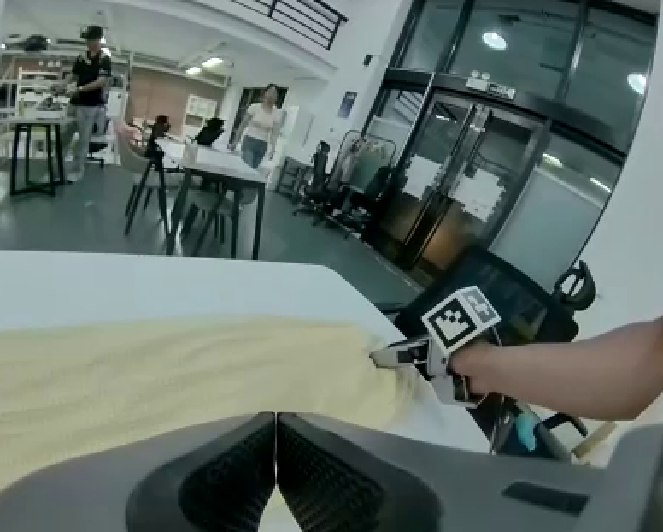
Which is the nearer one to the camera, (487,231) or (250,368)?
(250,368)

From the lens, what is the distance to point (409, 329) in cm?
96.4

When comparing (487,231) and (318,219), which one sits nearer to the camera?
(487,231)

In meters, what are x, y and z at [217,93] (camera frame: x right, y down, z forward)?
(-2.550, -4.289, 5.285)

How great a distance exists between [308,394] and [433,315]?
20.4cm

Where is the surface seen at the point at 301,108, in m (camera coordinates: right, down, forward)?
(-0.464, -3.008, 4.559)

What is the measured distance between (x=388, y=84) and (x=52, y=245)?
4958 millimetres

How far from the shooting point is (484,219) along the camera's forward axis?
10.095ft

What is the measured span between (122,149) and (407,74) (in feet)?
13.496

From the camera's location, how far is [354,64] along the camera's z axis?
157.70 inches

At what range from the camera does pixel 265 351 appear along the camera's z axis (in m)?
0.345

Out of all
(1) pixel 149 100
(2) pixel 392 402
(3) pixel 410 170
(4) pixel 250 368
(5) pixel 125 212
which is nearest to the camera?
(4) pixel 250 368

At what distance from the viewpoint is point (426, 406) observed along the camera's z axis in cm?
41.8

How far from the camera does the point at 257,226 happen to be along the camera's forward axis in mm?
1783

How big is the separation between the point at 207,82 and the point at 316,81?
276.8 cm

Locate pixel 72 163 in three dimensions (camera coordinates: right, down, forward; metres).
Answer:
(-2.900, -1.296, 1.977)

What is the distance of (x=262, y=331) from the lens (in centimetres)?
37.9

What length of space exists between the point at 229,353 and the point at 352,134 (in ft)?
14.953

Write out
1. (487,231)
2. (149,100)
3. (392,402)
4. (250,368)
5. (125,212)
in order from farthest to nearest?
(149,100), (487,231), (125,212), (392,402), (250,368)

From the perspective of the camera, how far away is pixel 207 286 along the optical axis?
1.421 ft

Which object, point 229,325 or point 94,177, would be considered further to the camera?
point 94,177

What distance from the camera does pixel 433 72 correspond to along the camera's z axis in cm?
333.8

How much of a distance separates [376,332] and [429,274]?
3.263m
